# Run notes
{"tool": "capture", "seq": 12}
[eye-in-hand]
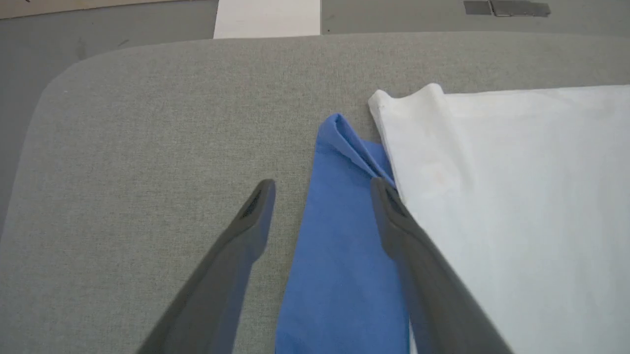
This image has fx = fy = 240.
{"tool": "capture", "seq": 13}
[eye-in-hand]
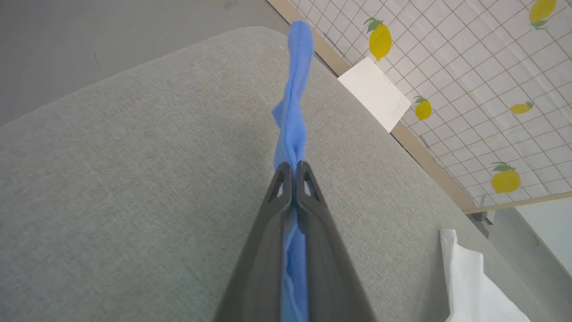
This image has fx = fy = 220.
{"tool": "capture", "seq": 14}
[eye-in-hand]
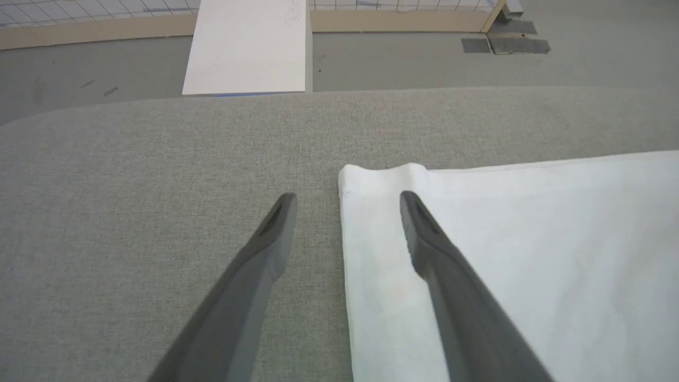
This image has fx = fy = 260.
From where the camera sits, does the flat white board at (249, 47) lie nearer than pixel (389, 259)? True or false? false
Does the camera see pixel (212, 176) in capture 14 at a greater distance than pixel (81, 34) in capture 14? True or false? false
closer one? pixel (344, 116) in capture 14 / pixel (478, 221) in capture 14 Looking at pixel (344, 116) in capture 14 and pixel (478, 221) in capture 14, what sits nearer the lens is pixel (478, 221) in capture 14.
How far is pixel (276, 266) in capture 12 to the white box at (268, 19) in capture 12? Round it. Taking depth into account, pixel (276, 266) in capture 12 and the white box at (268, 19) in capture 12 are 52 centimetres apart.
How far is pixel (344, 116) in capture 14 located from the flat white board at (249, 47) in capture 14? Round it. The estimated distance from the flat white board at (249, 47) in capture 14 to pixel (344, 116) in capture 14 is 40 centimetres.
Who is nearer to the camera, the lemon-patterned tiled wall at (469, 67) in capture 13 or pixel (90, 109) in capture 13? Comparing the lemon-patterned tiled wall at (469, 67) in capture 13 with pixel (90, 109) in capture 13, the nearer to the camera is pixel (90, 109) in capture 13.
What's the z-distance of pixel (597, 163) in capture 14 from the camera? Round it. The picture puts pixel (597, 163) in capture 14 at a depth of 19 centimetres.
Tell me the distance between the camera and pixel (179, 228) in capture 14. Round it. Pixel (179, 228) in capture 14 appears at a camera distance of 18 centimetres.
